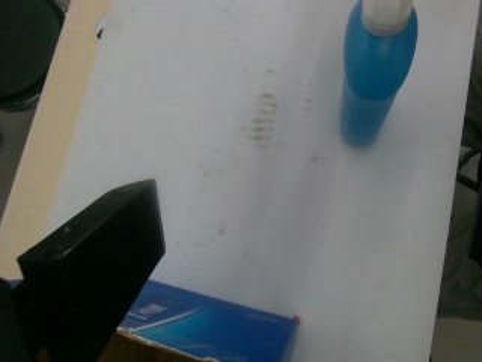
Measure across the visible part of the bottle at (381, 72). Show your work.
Actual span ≈ 4.4 cm
Endpoints: (346, 71), (406, 74)
Apparent span = √((406 − 346)² + (74 − 71)²) = 60 px
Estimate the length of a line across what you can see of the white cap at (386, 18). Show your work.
Actual span ≈ 3.0 cm
Endpoints: (362, 18), (408, 18)
Apparent span = 408 − 362 = 46 px
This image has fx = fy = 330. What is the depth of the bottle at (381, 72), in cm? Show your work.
Depth = focal length × actual span ÷ apparent span = 330 × 4.4 ÷ 60 = 24.2 cm
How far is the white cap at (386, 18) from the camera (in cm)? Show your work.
Depth = focal length × actual span ÷ apparent span = 330 × 3.0 ÷ 46 = 21.5 cm
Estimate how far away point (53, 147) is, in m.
0.463
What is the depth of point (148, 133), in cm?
43.9
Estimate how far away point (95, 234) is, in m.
0.067
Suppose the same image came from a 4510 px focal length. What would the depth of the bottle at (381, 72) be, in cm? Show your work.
Depth = focal length × actual span ÷ apparent span = 4510 × 4.4 ÷ 60 = 330.7 cm
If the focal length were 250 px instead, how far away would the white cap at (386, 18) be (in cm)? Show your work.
Depth = focal length × actual span ÷ apparent span = 250 × 3.0 ÷ 46 = 16.3 cm
